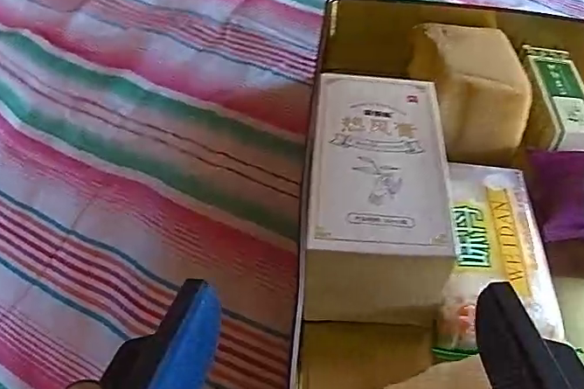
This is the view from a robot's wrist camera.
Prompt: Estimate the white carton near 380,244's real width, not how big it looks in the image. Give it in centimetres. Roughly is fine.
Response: 5 cm

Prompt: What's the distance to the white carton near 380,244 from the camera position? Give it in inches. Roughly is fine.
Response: 7 in

